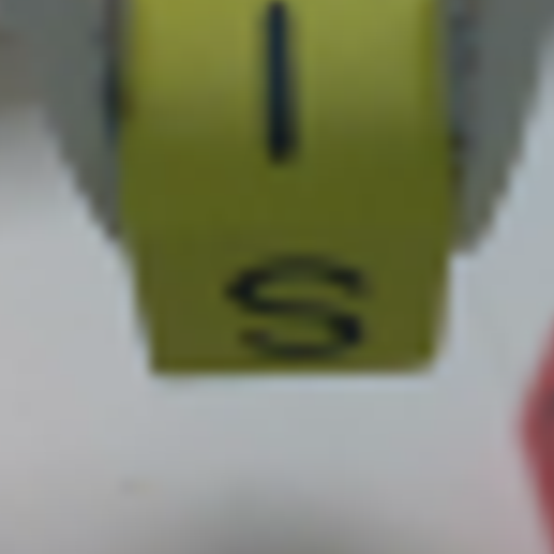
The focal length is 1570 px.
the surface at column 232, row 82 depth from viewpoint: 7.5 in
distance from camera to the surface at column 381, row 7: 7.6 in
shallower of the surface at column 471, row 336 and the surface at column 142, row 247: The surface at column 142, row 247
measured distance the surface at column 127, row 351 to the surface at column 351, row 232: 3.7 in
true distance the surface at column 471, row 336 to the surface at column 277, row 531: 2.1 in
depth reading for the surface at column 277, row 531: 10.4 in
